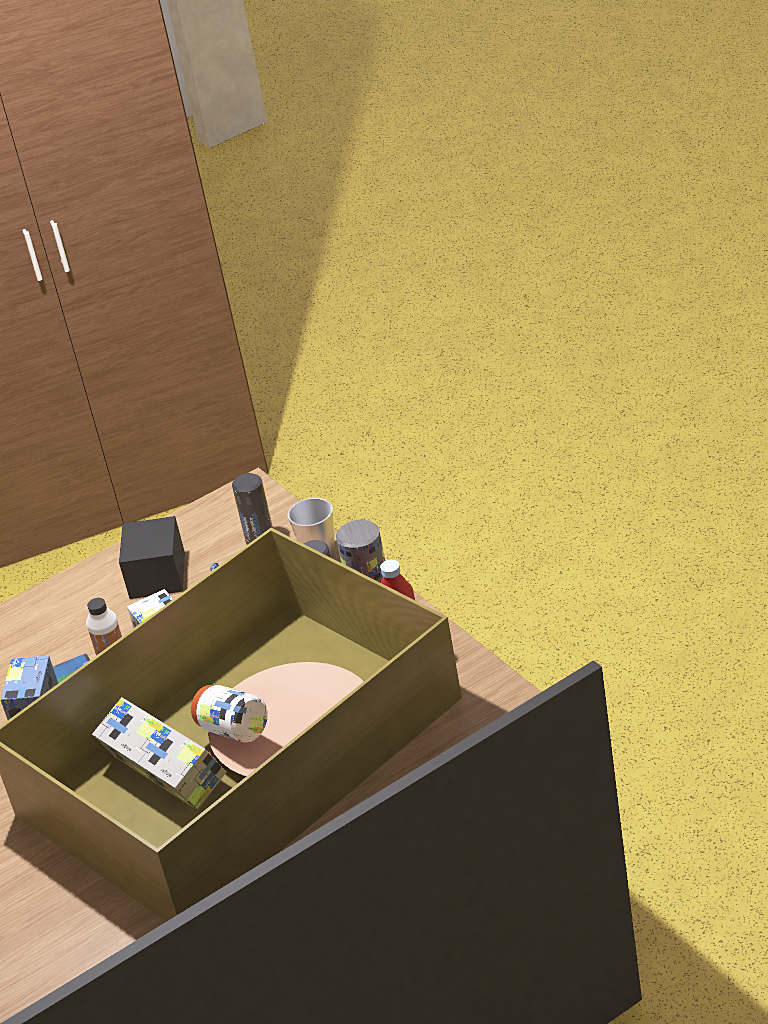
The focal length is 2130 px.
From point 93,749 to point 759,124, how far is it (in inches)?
130.79

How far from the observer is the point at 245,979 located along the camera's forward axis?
9.845 feet

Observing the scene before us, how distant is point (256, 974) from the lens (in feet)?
9.87

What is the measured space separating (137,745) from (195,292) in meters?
1.61

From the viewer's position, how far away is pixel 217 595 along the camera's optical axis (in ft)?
11.37

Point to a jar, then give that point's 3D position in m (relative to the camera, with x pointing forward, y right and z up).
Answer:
(229,712), at (3.261, -0.237, -0.307)

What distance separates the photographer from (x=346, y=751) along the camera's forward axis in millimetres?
3195

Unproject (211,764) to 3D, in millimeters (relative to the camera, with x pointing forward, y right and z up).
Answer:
(3239, -262, -384)

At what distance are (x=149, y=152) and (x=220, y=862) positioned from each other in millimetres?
1866

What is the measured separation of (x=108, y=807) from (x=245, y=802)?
321mm

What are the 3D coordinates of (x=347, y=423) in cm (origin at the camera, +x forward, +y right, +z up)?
(510.2, -8.7, 21.2)

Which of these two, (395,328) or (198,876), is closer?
(198,876)

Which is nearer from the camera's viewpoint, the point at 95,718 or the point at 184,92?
the point at 95,718

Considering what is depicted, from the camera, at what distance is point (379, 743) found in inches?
127.89

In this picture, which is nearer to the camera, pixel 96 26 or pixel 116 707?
pixel 116 707

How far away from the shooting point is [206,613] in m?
3.46

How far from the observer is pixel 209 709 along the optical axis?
329.5 centimetres

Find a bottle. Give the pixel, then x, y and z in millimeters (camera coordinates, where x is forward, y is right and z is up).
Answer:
(102, 625), at (3510, -464, -187)

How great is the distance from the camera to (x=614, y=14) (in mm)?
6645
